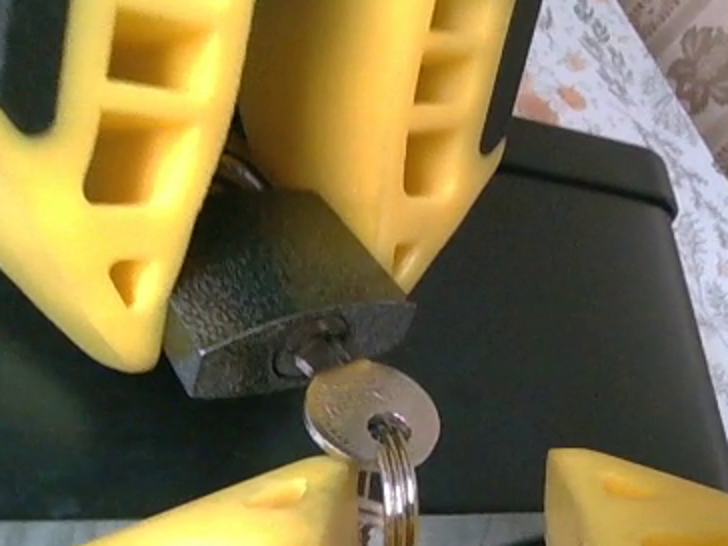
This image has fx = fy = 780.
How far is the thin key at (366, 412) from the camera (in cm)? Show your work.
Actual size ≈ 1.6 cm
Edges: (309, 388), (434, 442)
Size in the image = √((434 − 309)² + (442 − 388)²) = 136 px
Distance from the camera = focal length × actual size / size in the image = 780 × 1.6 / 136 = 9.2 cm
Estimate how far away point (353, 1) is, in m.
0.11
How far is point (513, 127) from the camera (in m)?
0.19
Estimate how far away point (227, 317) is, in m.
0.09
